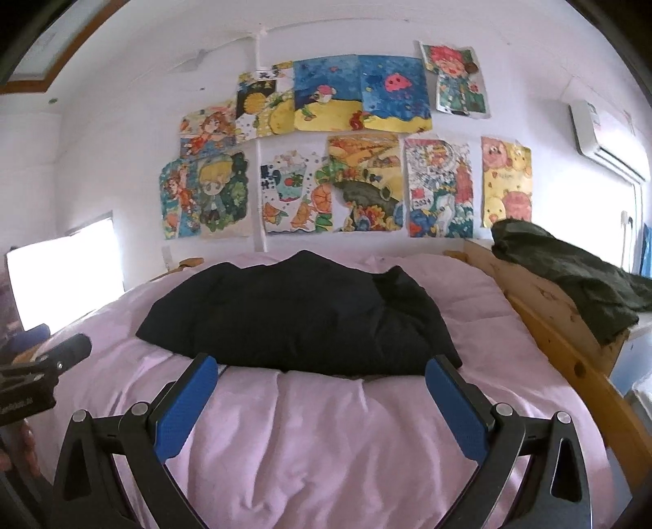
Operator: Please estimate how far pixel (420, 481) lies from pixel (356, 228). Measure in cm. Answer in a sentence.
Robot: The 3D distance between pixel (420, 481) and pixel (356, 228) comes to 83 cm.
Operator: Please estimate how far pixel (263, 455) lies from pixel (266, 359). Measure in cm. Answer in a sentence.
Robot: The 3D distance between pixel (263, 455) and pixel (266, 359) comes to 15 cm.
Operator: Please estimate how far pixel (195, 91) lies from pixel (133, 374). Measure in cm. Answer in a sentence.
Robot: The 3D distance between pixel (195, 91) and pixel (133, 374) comes to 117 cm.
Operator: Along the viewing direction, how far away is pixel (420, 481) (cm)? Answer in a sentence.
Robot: Pixel (420, 481) sits 14 cm from the camera.
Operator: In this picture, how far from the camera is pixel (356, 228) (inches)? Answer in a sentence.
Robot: Looking through the camera, pixel (356, 228) is about 35 in away.
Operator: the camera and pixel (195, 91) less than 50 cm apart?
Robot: no
